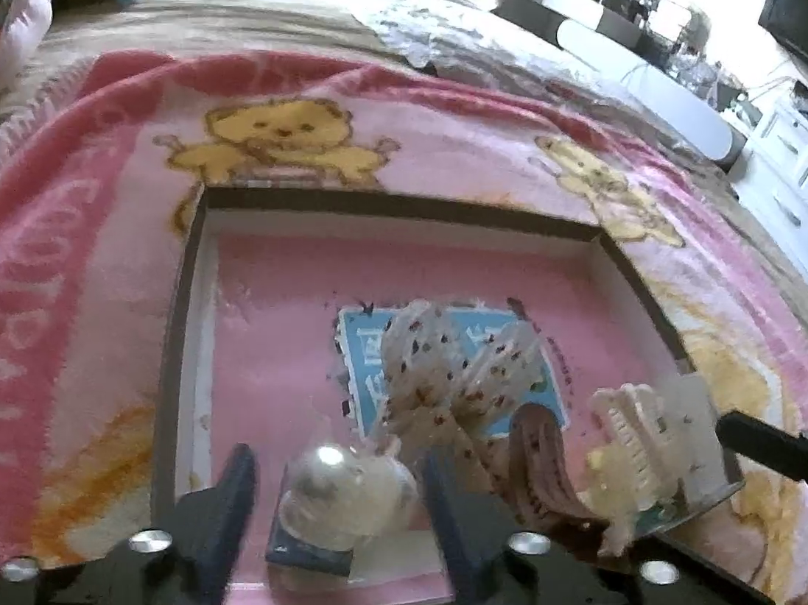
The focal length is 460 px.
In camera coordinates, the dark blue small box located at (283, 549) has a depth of 0.147 meters.
